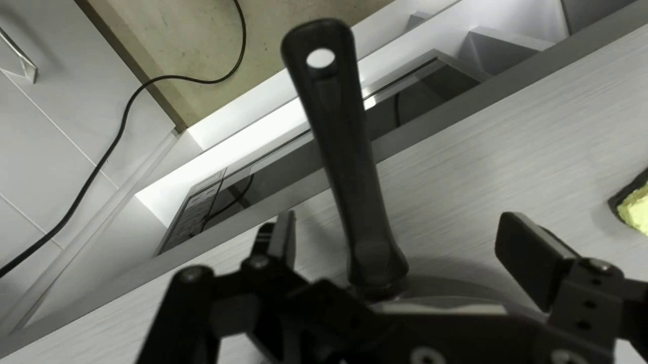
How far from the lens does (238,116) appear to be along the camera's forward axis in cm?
113.3

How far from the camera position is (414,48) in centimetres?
64.3

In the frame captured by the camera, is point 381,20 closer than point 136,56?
Yes

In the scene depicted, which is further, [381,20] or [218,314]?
[381,20]

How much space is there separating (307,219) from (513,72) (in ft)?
0.613

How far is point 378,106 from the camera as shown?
1.809 feet

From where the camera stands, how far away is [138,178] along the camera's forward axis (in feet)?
2.758

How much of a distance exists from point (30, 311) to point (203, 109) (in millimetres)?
858

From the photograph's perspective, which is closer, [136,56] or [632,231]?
[632,231]

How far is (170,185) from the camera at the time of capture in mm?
770

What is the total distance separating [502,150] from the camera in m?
0.267

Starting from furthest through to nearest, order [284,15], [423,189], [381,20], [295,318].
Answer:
[284,15], [381,20], [423,189], [295,318]

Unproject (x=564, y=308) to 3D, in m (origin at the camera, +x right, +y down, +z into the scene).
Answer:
(0.058, 0.031, 0.090)

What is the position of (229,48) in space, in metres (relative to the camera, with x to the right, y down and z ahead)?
(-0.291, -0.416, 1.152)

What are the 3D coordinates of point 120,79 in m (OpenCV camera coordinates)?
(-0.553, -0.279, 1.011)

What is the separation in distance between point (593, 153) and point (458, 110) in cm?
10.4

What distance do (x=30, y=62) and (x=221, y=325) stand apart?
0.834 metres

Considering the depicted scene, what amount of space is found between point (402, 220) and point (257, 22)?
100.1 cm

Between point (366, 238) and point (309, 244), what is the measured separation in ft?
0.328

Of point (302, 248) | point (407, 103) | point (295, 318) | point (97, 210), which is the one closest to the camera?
point (295, 318)

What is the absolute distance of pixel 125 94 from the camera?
0.996 m

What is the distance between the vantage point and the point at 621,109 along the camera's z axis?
0.256 m

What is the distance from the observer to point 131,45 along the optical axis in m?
1.136
